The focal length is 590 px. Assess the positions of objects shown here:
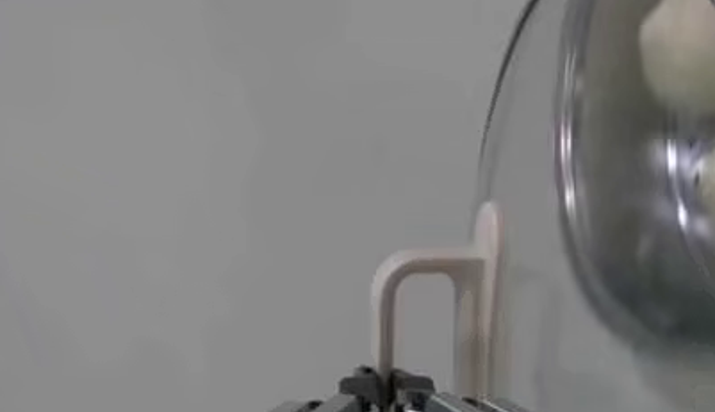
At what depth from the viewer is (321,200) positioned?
1.899 feet

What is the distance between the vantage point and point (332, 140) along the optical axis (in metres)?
0.58

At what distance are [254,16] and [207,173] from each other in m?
0.16

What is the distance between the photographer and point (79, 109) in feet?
1.89

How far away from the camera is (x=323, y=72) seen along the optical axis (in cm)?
57.3

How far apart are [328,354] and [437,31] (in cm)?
33.3

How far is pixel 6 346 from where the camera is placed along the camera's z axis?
0.59 meters

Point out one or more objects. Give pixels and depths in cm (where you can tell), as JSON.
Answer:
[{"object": "lid", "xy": [616, 296]}, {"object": "handle", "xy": [421, 289], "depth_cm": 58.3}]

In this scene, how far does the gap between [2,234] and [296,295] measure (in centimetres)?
30.2

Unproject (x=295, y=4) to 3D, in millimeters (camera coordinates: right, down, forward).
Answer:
(-59, -191, 570)

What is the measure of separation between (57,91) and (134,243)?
164mm

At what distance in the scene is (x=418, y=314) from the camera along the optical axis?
584 mm

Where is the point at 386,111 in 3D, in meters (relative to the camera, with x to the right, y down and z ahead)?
(0.028, -0.090, 0.575)

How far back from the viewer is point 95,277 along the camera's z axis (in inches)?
22.95

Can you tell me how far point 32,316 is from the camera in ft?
1.92
